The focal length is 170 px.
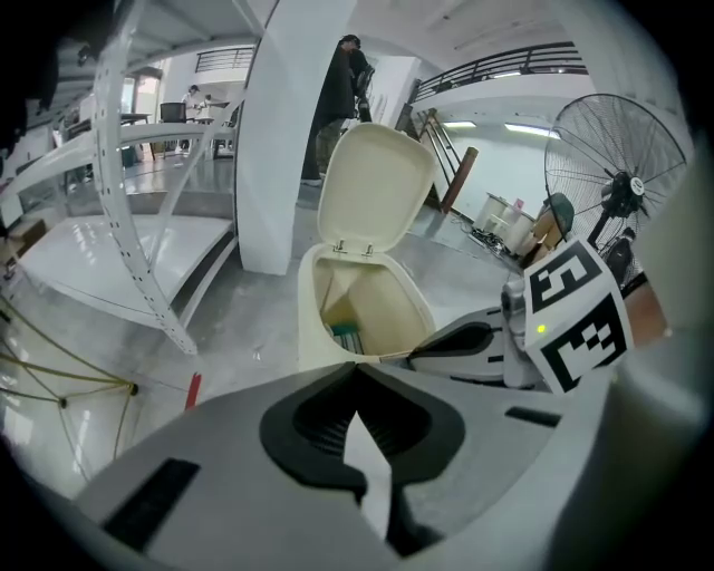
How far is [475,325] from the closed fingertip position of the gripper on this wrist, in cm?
12.1

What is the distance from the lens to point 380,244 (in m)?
0.357

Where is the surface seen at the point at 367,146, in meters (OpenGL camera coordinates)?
(0.021, 0.211, -0.220)

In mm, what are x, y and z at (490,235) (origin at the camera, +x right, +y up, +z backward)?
(2060, 686, -2077)

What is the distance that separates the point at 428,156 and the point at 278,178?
0.528 metres

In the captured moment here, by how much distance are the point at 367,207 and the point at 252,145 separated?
0.504 meters

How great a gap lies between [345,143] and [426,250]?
36.38 inches

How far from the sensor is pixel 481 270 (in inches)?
45.58

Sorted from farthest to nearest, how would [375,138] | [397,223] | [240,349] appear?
[240,349]
[397,223]
[375,138]

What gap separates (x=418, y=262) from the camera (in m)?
1.042

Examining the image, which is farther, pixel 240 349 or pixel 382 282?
pixel 240 349

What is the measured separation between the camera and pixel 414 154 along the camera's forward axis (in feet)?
0.772

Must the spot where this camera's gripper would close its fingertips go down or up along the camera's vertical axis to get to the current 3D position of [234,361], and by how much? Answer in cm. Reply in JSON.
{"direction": "down", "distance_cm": 21.3}

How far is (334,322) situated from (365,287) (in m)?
0.167

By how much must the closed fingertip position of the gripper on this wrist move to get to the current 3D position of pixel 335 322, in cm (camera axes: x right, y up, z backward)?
(-6.7, -7.9, -40.7)

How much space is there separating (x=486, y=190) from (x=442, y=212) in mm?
1668

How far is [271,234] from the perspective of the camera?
0.669 metres

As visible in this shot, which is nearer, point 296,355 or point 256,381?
point 256,381

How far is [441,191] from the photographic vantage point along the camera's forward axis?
2.878 m

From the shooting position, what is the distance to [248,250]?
26.93 inches

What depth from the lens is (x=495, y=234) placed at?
2292mm

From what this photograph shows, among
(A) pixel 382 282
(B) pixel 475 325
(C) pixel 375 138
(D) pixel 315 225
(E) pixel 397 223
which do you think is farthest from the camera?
(D) pixel 315 225

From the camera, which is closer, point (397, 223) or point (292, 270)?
point (397, 223)

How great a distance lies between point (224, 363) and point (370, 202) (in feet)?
2.073

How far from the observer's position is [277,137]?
431 millimetres

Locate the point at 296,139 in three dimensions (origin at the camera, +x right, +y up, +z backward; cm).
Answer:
(-20.1, 49.2, -46.3)

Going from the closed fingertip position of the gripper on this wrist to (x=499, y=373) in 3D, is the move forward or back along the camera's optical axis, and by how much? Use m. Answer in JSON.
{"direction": "back", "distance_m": 0.019}
